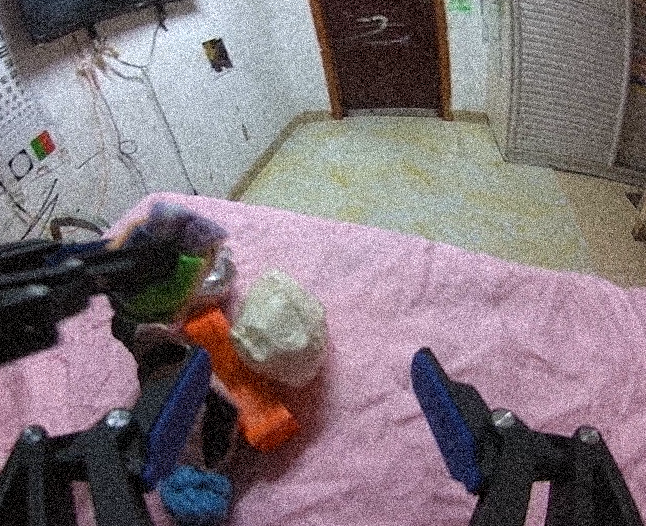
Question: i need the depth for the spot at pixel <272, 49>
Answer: Around 78 inches.

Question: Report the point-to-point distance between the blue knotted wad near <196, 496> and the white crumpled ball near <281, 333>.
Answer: Roughly 3 inches.

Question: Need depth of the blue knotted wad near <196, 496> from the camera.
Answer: Roughly 4 inches from the viewpoint.

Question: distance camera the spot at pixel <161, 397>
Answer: Depth: 3 inches.

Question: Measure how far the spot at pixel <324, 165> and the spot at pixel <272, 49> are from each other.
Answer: 40 inches

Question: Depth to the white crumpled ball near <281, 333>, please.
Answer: The camera is 6 inches from the white crumpled ball near <281, 333>.

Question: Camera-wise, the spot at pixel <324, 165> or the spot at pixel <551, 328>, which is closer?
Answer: The spot at pixel <551, 328>, I think.

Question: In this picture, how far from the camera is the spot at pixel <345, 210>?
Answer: I'd estimate 61 inches.

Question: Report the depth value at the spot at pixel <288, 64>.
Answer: The camera is 85 inches from the spot at pixel <288, 64>.

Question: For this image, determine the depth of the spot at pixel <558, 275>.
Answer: Somewhere near 7 inches.

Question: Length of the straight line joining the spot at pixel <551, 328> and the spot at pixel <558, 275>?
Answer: approx 2 inches

